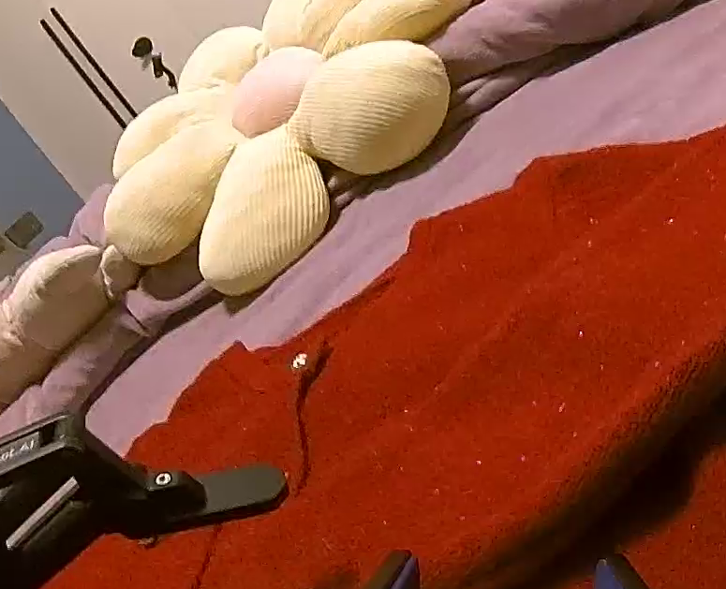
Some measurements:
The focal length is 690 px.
Has the cream flower pillow at x=299, y=128 got more than 100 cm of space between it and the camera? (yes/no) No.
In this image, which is closer: point x=318, y=443 or point x=229, y=169? Point x=318, y=443.
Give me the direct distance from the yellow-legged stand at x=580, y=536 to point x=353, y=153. I don't see a yellow-legged stand.
Tell me how far into the scene point x=626, y=184 sits, measured from the camera. Roughly 33.6 cm.
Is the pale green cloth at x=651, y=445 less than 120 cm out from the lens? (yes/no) I can't spot any pale green cloth.
